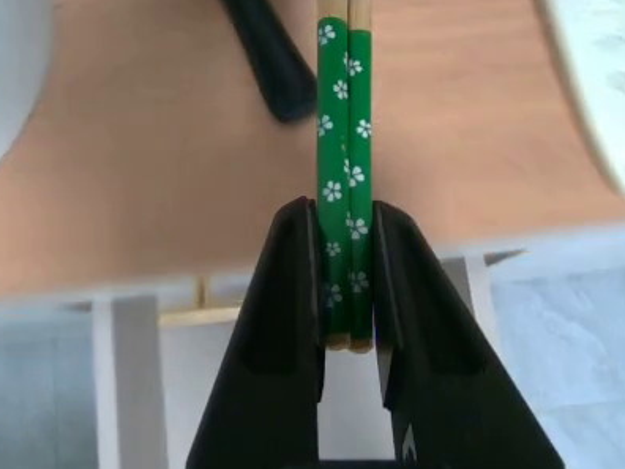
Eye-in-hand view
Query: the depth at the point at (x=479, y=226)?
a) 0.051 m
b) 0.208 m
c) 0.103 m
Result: b
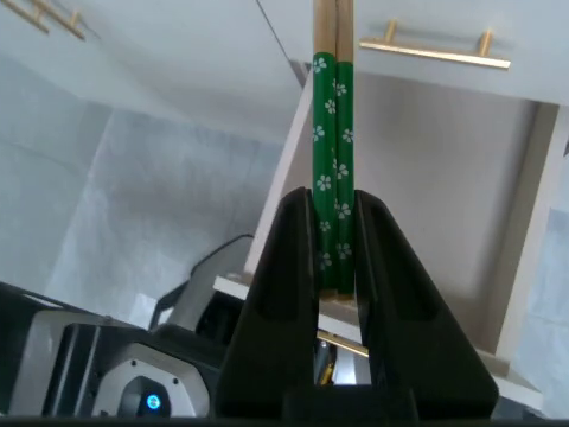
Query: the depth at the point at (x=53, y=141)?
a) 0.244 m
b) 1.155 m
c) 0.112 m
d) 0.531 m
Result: b
